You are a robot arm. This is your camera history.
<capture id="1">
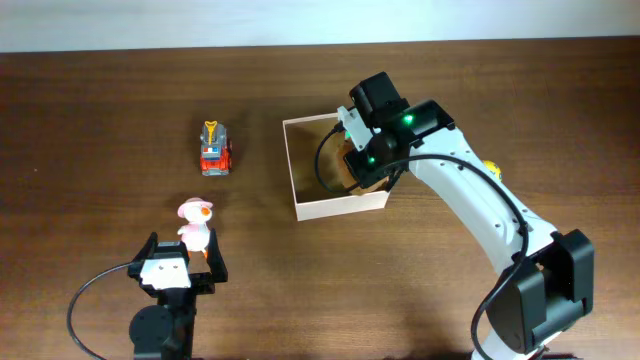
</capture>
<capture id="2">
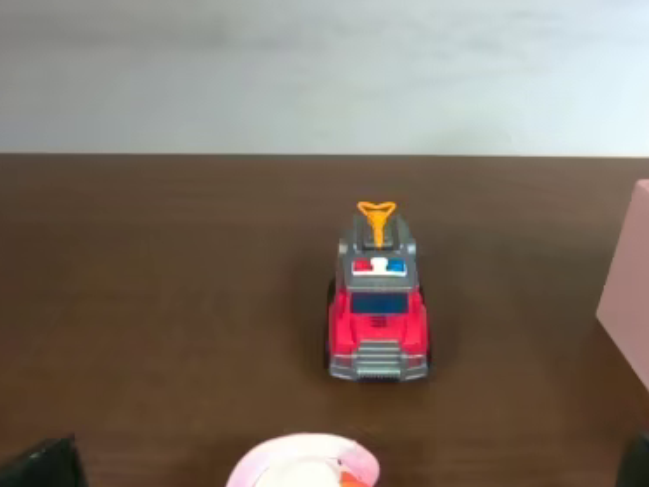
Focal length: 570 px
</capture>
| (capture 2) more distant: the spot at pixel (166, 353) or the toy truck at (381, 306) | the spot at pixel (166, 353) |
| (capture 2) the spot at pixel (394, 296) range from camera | 313 millimetres |
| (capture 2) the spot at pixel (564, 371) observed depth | 339 millimetres |
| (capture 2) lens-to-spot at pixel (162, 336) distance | 383 millimetres |
